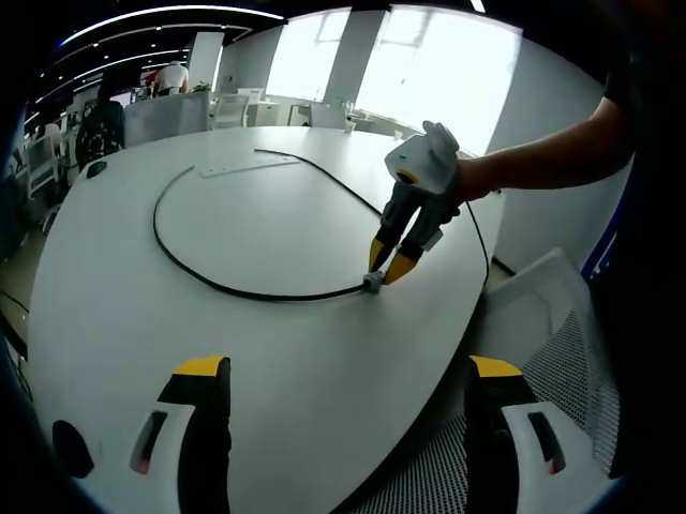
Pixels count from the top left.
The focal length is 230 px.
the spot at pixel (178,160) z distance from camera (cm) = 47.8
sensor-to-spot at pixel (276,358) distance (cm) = 19.0
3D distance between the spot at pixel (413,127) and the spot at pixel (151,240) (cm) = 286.3
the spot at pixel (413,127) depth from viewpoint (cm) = 235.7
